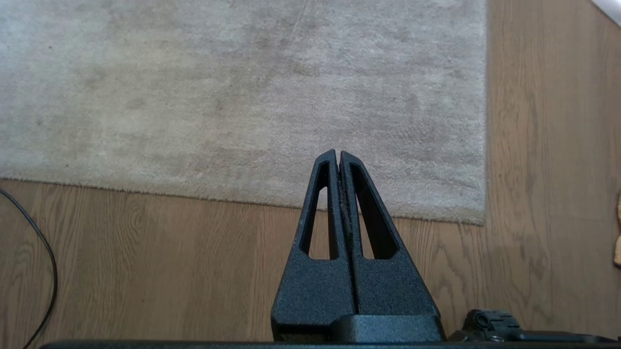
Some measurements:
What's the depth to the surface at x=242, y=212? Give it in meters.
0.692
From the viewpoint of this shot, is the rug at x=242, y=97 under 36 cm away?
no
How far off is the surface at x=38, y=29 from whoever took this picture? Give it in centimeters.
75.6
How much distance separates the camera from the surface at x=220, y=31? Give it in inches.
29.8
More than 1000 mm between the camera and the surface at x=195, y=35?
no
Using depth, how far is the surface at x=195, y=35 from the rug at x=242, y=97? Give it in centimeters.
20.0
